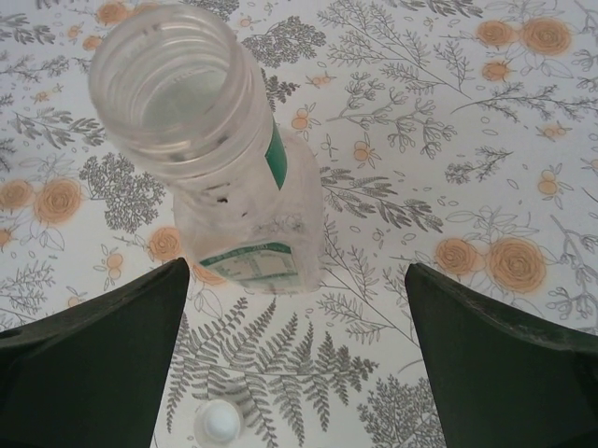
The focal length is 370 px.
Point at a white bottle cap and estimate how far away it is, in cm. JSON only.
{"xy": [219, 419], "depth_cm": 24.2}
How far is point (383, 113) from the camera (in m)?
0.300
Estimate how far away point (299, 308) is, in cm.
26.0
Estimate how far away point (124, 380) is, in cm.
9.6
